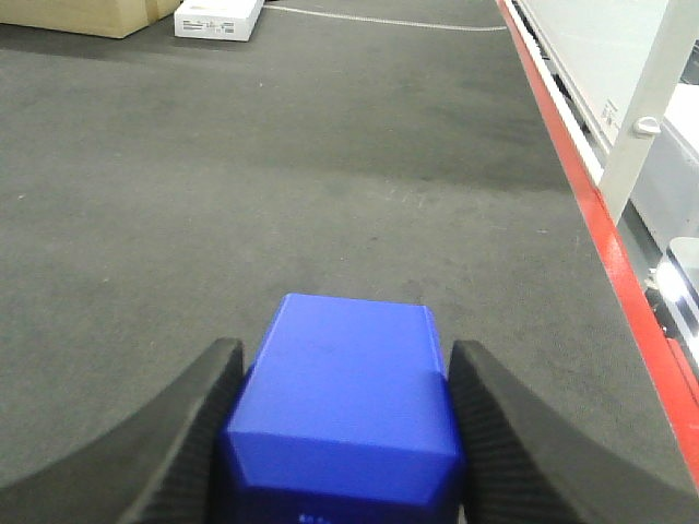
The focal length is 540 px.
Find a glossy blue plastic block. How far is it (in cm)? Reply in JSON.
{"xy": [339, 436], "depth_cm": 9.1}
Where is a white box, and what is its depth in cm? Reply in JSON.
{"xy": [200, 19], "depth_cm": 104.0}
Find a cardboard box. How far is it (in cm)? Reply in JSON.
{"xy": [115, 19], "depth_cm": 99.9}
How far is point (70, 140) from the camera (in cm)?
68.9
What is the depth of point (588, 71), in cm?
83.9
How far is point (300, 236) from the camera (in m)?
0.558
